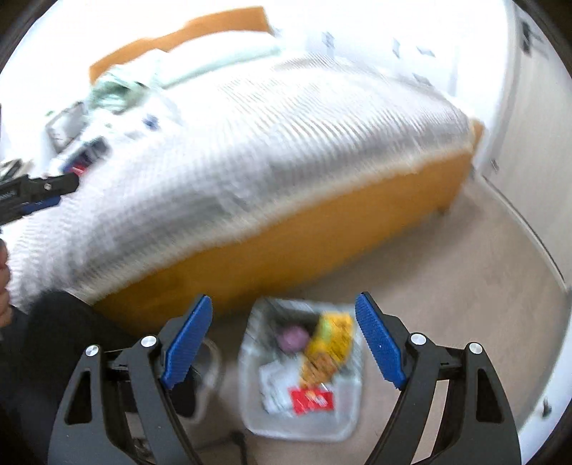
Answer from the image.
> So how far away from us is the bed seen at (250, 150) in this picture?
Close to 0.279 m.
> Quick one: depth of the yellow packet seen at (329, 347)?
Approximately 0.381 m.
> Is the red wrapper seen at (311, 401) more distant from the camera than 0.6 m? Return a boolean.
false
